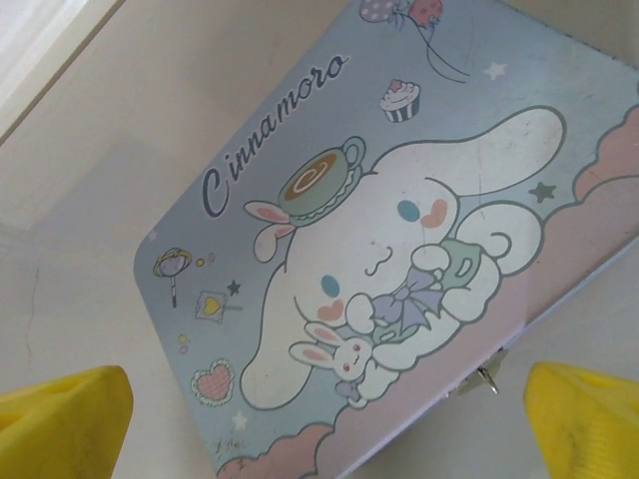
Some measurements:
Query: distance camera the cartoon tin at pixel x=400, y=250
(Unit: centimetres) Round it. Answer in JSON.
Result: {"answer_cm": 12}
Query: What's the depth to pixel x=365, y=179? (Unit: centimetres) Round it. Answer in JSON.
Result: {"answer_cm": 13}
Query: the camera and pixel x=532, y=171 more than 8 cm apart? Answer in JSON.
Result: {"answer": true}
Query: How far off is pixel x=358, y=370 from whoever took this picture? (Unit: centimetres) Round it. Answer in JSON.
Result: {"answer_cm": 12}
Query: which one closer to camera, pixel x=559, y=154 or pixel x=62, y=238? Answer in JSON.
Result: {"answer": "pixel x=559, y=154"}
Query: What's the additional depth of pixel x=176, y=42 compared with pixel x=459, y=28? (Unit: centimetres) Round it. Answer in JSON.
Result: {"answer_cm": 22}
